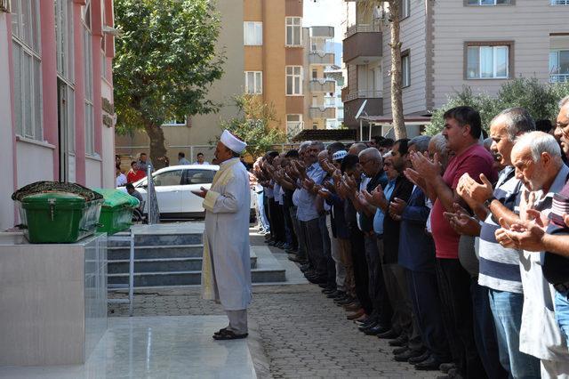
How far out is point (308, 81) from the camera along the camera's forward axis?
74875 mm

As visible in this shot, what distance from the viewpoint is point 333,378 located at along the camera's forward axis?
27.6 ft

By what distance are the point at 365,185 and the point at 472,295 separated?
3966mm

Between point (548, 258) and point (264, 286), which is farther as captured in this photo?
point (264, 286)

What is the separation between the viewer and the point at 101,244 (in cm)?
923

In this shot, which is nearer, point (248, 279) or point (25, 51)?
point (248, 279)

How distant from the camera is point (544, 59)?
119 ft

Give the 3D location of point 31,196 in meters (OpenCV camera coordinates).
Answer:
(-2.08, 0.05, 7.90)

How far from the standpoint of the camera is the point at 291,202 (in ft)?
58.9

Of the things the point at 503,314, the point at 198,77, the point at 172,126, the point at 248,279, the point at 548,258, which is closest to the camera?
the point at 548,258

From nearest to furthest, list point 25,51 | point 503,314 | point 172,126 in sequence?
1. point 503,314
2. point 25,51
3. point 172,126

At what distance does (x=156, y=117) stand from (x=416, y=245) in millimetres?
29181

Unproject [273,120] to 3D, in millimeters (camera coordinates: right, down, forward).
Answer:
(-614, -3804, 53125)

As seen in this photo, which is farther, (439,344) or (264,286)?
(264,286)

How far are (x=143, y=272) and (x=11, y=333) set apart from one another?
6.54 m

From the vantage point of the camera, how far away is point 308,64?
77.4 meters

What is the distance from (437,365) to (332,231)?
4.21m

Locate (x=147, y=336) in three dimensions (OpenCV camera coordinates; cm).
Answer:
(-138, 147, 963)

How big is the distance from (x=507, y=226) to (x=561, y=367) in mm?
836

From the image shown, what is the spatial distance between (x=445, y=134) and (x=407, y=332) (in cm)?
276

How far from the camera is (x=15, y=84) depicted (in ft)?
35.8

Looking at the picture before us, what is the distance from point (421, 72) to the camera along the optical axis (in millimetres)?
36969

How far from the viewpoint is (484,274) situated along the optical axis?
618 centimetres
